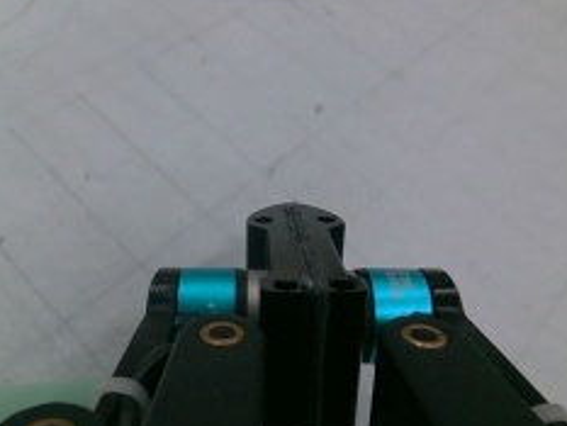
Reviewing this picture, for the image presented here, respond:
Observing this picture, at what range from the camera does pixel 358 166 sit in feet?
0.463

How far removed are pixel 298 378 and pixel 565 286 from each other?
9.2 cm

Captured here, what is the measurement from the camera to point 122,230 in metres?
0.116

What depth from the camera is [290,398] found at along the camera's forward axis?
7.2 cm

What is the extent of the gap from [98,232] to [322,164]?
59 mm

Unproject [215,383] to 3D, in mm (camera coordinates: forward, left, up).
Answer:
(53, 7, -17)

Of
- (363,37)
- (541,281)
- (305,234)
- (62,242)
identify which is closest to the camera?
(305,234)

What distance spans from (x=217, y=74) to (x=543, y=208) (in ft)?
0.315

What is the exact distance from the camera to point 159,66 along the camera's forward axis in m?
0.146

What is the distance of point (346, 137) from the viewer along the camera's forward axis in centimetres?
14.6

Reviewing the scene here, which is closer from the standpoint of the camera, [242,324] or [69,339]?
[242,324]

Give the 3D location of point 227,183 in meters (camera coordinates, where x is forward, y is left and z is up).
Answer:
(0.129, 0.014, 0.007)

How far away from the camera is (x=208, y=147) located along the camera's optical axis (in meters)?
0.134

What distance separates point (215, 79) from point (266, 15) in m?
0.034

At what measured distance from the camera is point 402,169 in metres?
0.144

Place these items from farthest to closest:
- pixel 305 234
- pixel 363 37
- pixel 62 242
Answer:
1. pixel 363 37
2. pixel 62 242
3. pixel 305 234

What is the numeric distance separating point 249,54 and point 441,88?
59mm

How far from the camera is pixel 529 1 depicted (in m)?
0.203

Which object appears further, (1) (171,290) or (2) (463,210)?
(2) (463,210)

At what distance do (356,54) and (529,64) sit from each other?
0.060m

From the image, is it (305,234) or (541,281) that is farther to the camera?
(541,281)

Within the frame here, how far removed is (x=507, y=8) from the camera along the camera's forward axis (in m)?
0.197

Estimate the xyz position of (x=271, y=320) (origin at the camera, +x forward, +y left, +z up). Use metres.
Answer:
(0.068, 0.002, -0.014)
